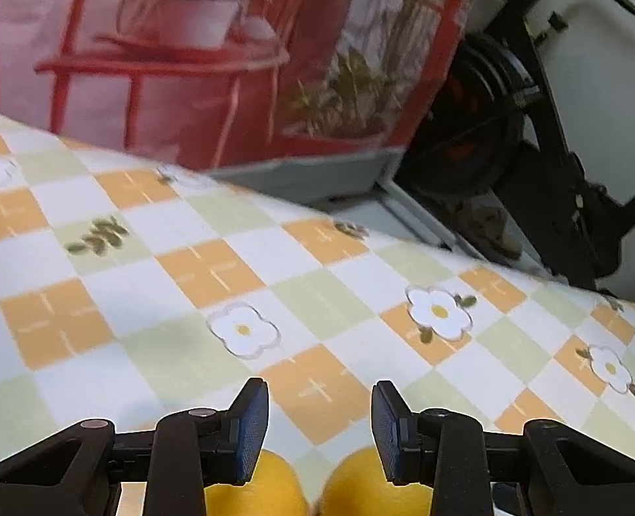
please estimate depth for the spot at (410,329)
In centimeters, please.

34

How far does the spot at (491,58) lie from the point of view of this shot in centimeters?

114

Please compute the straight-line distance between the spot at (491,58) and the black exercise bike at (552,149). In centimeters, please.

28

